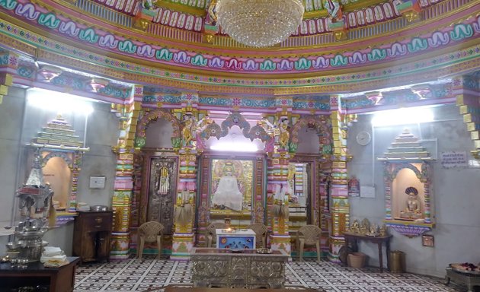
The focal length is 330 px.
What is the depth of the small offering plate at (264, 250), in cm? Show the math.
Edges: (256, 250), (271, 250)
Real size ≈ 29.6 cm
Size in the image = 271 − 256 = 15 px
Distance from the camera = focal length × real size ÷ size in the image = 330 × 29.6 ÷ 15 = 651.2 cm
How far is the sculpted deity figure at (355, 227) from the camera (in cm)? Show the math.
Edges: (355, 219), (355, 233)
Real size ≈ 37.0 cm
Size in the image = 233 − 219 = 14 px
Distance from the camera = focal length × real size ÷ size in the image = 330 × 37.0 ÷ 14 = 872.1 cm
